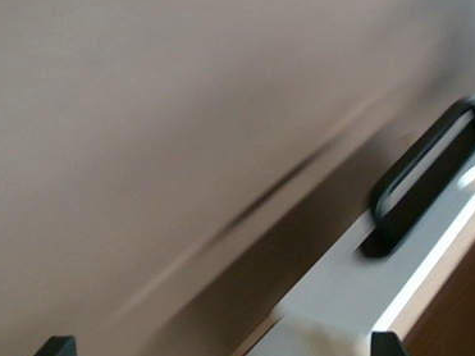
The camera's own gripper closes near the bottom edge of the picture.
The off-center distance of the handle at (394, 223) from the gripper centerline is 0.10 meters to the right.
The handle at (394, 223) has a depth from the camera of 0.34 meters.
